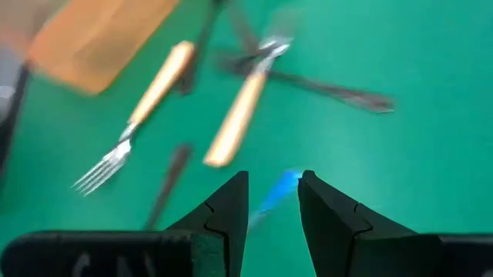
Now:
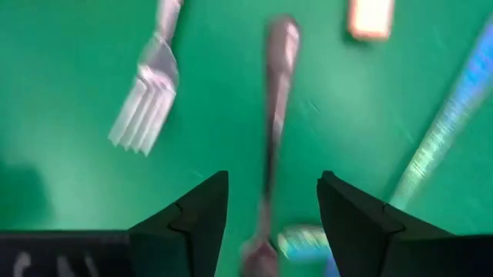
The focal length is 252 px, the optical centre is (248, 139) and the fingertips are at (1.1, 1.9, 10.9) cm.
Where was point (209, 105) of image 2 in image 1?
[133, 181]
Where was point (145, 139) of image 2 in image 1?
[93, 190]
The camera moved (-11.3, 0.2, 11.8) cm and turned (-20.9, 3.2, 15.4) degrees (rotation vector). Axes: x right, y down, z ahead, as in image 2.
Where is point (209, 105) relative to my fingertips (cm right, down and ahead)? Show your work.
Same point in image 1: (133, 181)
Lens distortion: small
Corrected for the turn = (133, 181) rotated by (20.9, -3.2, -15.4) degrees = (121, 121)
Parallax in x = 121 - 209 = -88 px
Pixels from centre = 121 - 248 = -127 px
Depth = (focal length × move right - pixels from centre × move ahead) / parallax = (252 × (-11.3) - (-127) × 11.8) / (-88) = (-2847.6 - (-1498.6)) / (-88) = -1349 / (-88) = 15.3 cm
Right of the camera = (x - centre x) × depth / focal length = (209 - 248) × 15.3 / 252 = -2.4 cm
Down from the camera = (y - centre y) × depth / focal length = (105 - 139) × 15.3 / 252 = -2.1 cm
From the fingertips = (right, down, depth) - fingertips = (-2.4, -2.1, 15.3) - (1.1, 1.9, 10.9) = (-3.5, -4.0, 4.4) cm
Would the fingertips close on that exact spot? no
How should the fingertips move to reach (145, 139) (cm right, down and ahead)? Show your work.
Same point in image 1: (93, 190)
Lens distortion: small
Corrected for the turn = (93, 190) rotated by (20.9, -3.2, -15.4) degrees = (86, 140)
Parallax in x = 86 - 145 = -59 px
Pixels from centre = 86 - 248 = -162 px
Depth = (focal length × move right - pixels from centre × move ahead) / parallax = (252 × (-11.3) - (-162) × 11.8) / (-59) = (-2847.6 - (-1911.6)) / (-59) = -936 / (-59) = 15.9 cm
Right of the camera = (x - centre x) × depth / focal length = (145 - 248) × 15.9 / 252 = -6.5 cm
Down from the camera = (y - centre y) × depth / focal length = (139 - 139) × 15.9 / 252 = 0.0 cm
From the fingertips = (right, down, depth) - fingertips = (-6.5, 0.0, 15.9) - (1.1, 1.9, 10.9) = (-7.6, -1.9, 5.0) cm
Would the fingertips close on that exact spot? no
